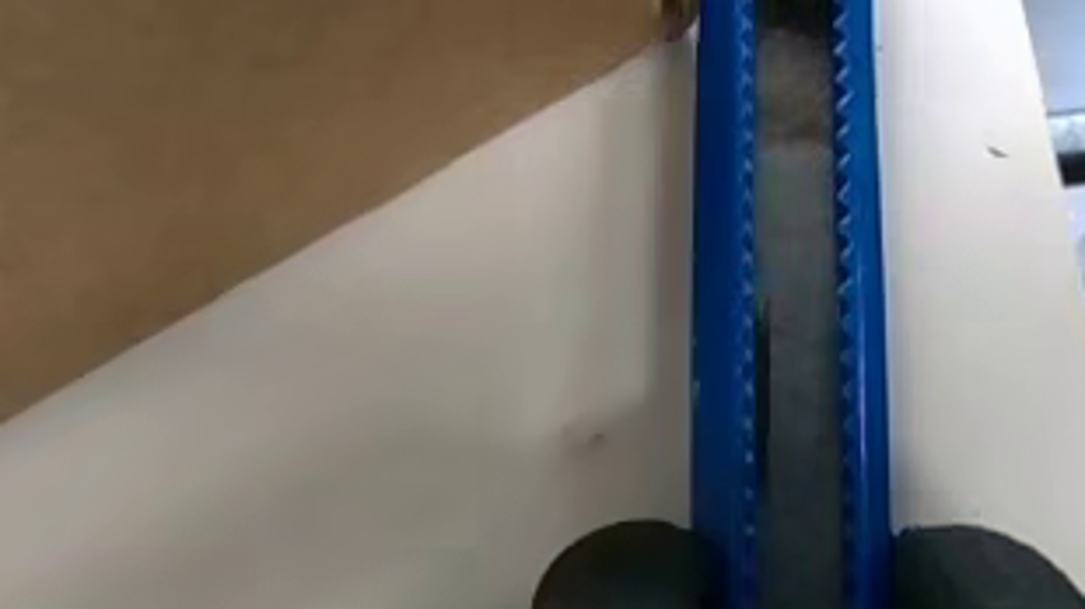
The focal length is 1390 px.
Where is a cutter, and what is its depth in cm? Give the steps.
Location: (775, 320)
Edges: (694, 324), (883, 319)
Size in the image = sqrt((883 - 694)^2 + (324 - 319)^2) = 189 px
Physical size: about 1.5 cm
Distance = focal length * physical size / size in the image = 1390 * 1.5 / 189 = 11.0 cm
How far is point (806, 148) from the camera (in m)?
0.11
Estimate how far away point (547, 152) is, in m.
0.12
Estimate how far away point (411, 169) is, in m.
0.12
